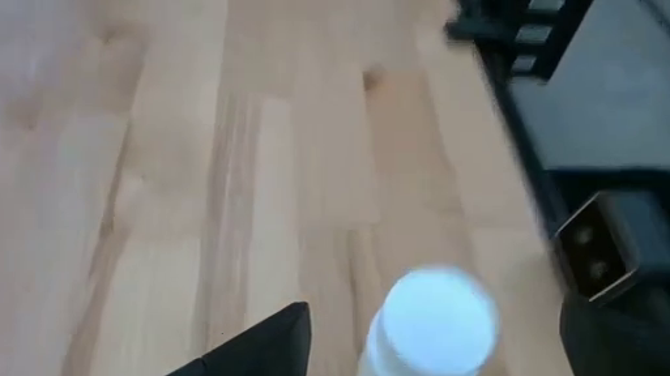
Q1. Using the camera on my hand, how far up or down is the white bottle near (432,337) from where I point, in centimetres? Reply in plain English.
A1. From the hand camera's perspective, the white bottle near (432,337) is offset from the gripper centerline by 1.0 cm down.

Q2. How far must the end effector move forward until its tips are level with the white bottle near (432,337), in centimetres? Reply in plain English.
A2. To be level with the white bottle near (432,337), the gripper must still advance 0.5 cm.

